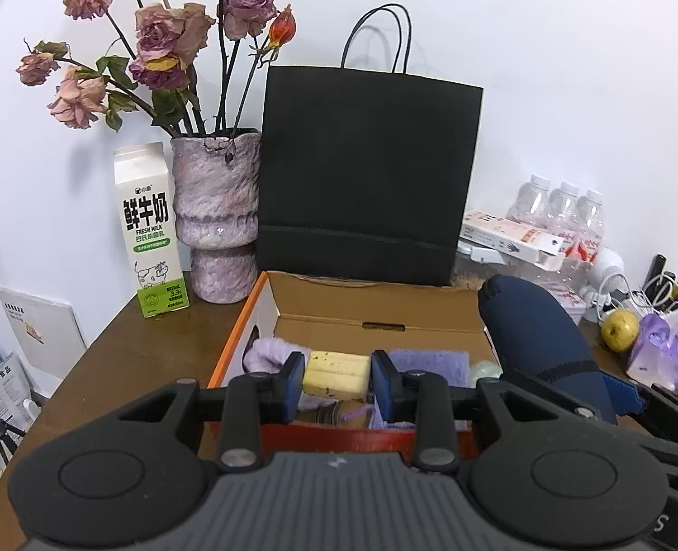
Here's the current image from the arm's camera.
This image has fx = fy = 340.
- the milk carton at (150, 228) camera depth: 37.4 cm.
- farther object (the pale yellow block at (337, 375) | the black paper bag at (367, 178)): The black paper bag.
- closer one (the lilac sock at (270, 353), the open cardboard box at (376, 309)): The lilac sock.
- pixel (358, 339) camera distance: 42.2 cm.
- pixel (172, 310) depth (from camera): 44.0 cm.
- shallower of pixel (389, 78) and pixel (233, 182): Pixel (389, 78).
